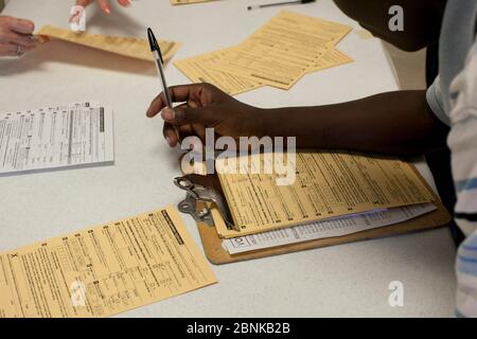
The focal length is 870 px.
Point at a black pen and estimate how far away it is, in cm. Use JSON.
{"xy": [161, 72], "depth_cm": 104.5}
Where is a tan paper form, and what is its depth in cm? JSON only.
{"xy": [316, 191], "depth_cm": 100.9}
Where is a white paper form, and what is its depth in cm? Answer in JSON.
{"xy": [325, 229], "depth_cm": 97.2}
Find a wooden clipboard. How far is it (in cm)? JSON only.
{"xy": [364, 235], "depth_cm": 96.6}
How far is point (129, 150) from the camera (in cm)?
109.9
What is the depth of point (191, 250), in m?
0.952
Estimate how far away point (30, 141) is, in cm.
110.2
